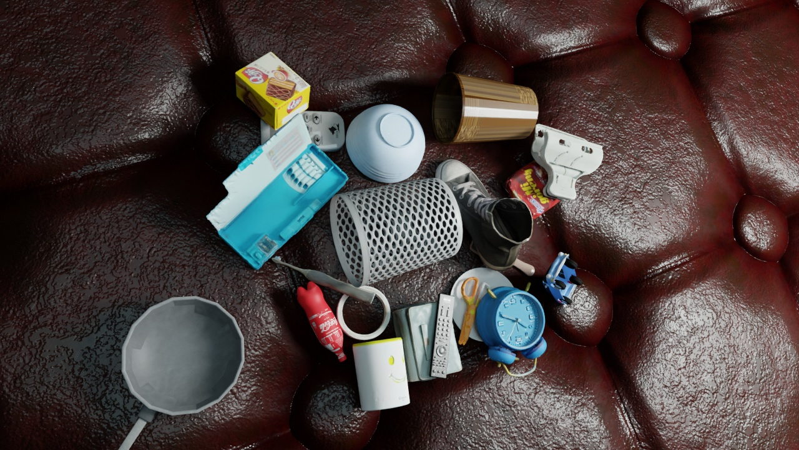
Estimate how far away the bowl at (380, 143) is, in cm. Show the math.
Opposite edges: (345, 143), (425, 143)
Physical size parallel to the image plane ~ 14.5 cm
Size in pixels = 425 - 345 = 80 px
Focal length ~ 570 px
Distance from the camera = focal length * physical size / size in pixels = 570 * 14.5 / 80 = 103.3 cm
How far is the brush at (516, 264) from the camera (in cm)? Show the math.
Opposite edges: (469, 248), (535, 271)
Physical size parallel to the image plane ~ 13.1 cm
Size in pixels = sqrt((535 - 469)**2 + (271 - 248)**2) = 70 px
Distance from the camera = focal length * physical size / size in pixels = 570 * 13.1 / 70 = 106.7 cm
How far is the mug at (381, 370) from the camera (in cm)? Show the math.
Opposite edges: (376, 340), (386, 409)
Physical size parallel to the image plane ~ 11.4 cm
Size in pixels = sqrt((386 - 376)**2 + (409 - 340)**2) = 70 px
Distance from the camera = focal length * physical size / size in pixels = 570 * 11.4 / 70 = 92.8 cm
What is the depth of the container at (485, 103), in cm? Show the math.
Opposite edges: (431, 108), (538, 108)
Physical size parallel to the image plane ~ 20.3 cm
Size in pixels = 538 - 431 = 107 px
Distance from the camera = focal length * physical size / size in pixels = 570 * 20.3 / 107 = 108.1 cm
